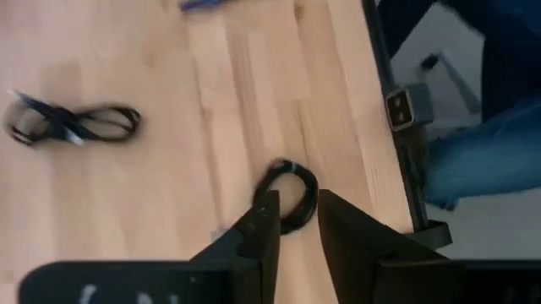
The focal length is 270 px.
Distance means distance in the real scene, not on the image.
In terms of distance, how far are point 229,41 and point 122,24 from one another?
0.137m

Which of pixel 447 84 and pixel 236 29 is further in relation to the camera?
pixel 447 84

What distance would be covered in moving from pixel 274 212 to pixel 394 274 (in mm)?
39

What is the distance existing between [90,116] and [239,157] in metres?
0.177

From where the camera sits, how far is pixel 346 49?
0.353 meters

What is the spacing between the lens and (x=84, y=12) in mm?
344

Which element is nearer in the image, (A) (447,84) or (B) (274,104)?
(B) (274,104)

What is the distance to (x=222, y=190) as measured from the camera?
12.84 inches

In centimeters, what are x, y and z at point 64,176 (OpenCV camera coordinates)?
(-24.6, 2.7, 32.0)

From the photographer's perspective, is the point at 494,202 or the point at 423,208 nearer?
the point at 423,208

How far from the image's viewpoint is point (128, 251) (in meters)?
0.314

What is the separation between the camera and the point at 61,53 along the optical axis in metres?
0.337

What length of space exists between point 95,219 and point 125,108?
13.4 centimetres

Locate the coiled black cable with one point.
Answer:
[287, 194]

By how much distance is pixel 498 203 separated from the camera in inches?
44.07

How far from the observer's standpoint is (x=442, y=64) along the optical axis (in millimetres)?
1182

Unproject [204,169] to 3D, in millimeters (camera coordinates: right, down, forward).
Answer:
(-81, 18, 328)

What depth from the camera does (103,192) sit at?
32.0 centimetres
